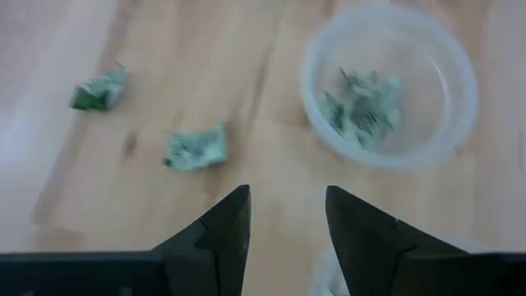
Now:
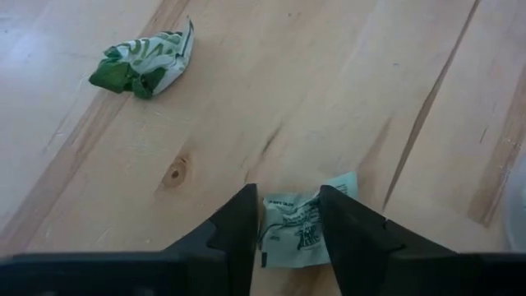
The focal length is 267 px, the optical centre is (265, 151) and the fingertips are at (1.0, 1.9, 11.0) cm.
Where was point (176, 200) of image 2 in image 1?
[132, 159]
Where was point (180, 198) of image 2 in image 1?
[134, 158]
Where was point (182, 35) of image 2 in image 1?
[117, 72]
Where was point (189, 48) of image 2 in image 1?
[124, 78]
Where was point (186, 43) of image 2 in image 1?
[122, 76]
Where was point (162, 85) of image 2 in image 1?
[111, 101]
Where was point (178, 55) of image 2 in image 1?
[118, 83]
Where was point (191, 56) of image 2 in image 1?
[126, 82]
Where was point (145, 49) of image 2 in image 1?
[98, 84]
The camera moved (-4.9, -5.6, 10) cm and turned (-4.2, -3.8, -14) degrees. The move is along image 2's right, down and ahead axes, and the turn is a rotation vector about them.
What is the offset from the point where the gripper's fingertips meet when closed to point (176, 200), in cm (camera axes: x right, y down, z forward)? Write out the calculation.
In image 1: (132, 159)
Lens distortion: small
Without the rotation = (132, 159) rotated by (4.2, 3.8, 14) degrees = (157, 110)
Parallax in y = 110 - 200 = -90 px
Pixels from centre = 110 - 151 = -41 px
Depth = (focal length · move down - pixels from centre · move ahead) / parallax = (267 · (-5.6) - (-41) · 10) / (-90) = (-1495.2 - (-410)) / (-90) = -1085.2 / (-90) = 12.1 cm
Right of the camera = (x - centre x) · depth / focal length = (176 - 265) · 12.1 / 267 = -4.0 cm
Down from the camera = (y - centre y) · depth / focal length = (200 - 151) · 12.1 / 267 = 2.2 cm
From the fingertips = (right, down, depth) - fingertips = (-4.0, 2.2, 12.1) - (1.0, 1.9, 11.0) = (-5.0, 0.3, 1.1) cm
Is that point where the fingertips would close? no
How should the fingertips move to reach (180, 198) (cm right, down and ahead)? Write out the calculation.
In image 1: (134, 158)
Lens distortion: small
Without the rotation = (134, 158) rotated by (4.2, 3.8, 14) degrees = (159, 110)
Parallax in y = 110 - 198 = -88 px
Pixels from centre = 110 - 151 = -41 px
Depth = (focal length · move down - pixels from centre · move ahead) / parallax = (267 · (-5.6) - (-41) · 10) / (-88) = (-1495.2 - (-410)) / (-88) = -1085.2 / (-88) = 12.3 cm
Right of the camera = (x - centre x) · depth / focal length = (180 - 265) · 12.3 / 267 = -3.9 cm
Down from the camera = (y - centre y) · depth / focal length = (198 - 151) · 12.3 / 267 = 2.2 cm
From the fingertips = (right, down, depth) - fingertips = (-3.9, 2.2, 12.3) - (1.0, 1.9, 11.0) = (-4.9, 0.3, 1.3) cm
Is that point where the fingertips would close? maybe
